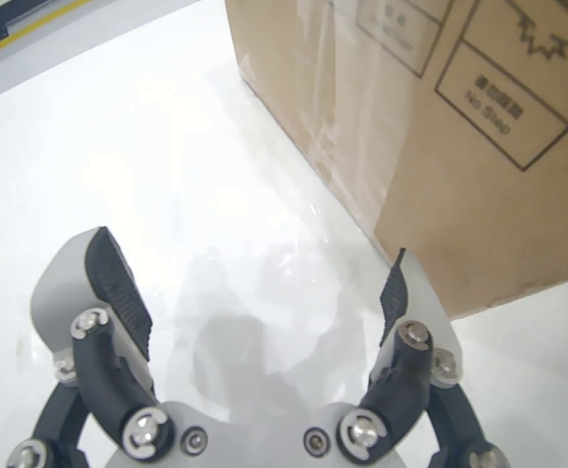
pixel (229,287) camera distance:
6.7 in
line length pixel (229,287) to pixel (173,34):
10.5 in
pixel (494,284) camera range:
4.1 in
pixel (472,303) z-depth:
4.7 in
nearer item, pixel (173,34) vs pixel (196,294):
pixel (196,294)
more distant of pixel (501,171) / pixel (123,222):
pixel (123,222)
